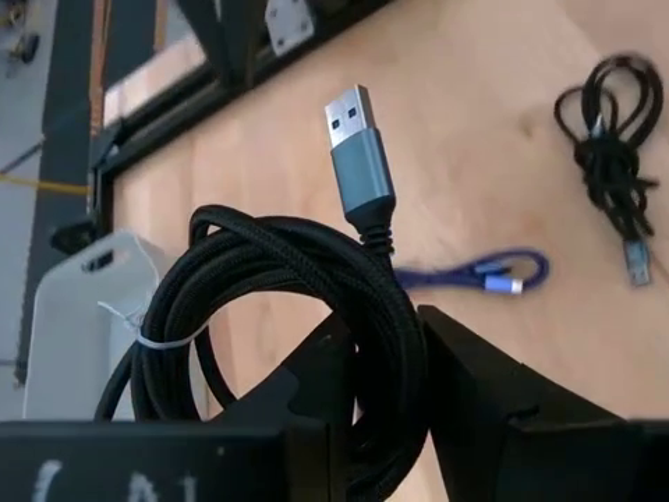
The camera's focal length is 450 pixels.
How far away does the bin at (92, 314) sit from the point where this was shot?
a. 195.9 cm b. 47.8 cm c. 96.8 cm d. 23.6 cm

b.

What's the distance to the point at (459, 92) from the camera position?
a. 98.2 cm b. 62.3 cm c. 39.5 cm d. 25.0 cm

c.

the depth at the point at (2, 338)?
a. 397.6 cm b. 216.6 cm

b.

distance camera the point at (216, 176)
a. 31.8 cm b. 51.2 cm

b.

What depth would a depth sensor at the camera report for the point at (466, 190)?
a. 36.0 cm b. 65.9 cm

a.

In this image, which is closer: the point at (538, 124) or the point at (618, 212)?
a. the point at (618, 212) b. the point at (538, 124)

a.

